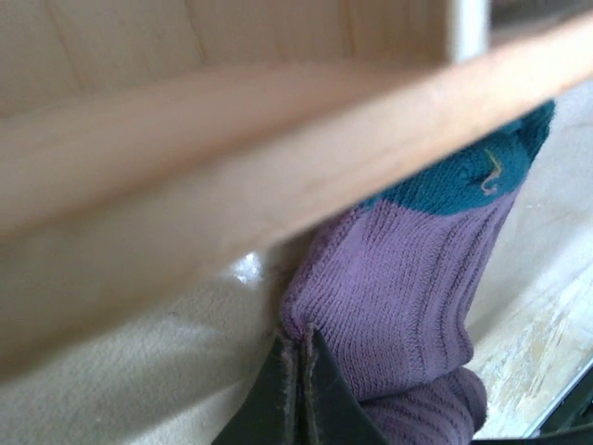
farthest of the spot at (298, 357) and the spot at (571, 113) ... spot at (571, 113)
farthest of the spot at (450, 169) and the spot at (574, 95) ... spot at (574, 95)
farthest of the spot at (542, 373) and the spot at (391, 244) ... spot at (542, 373)
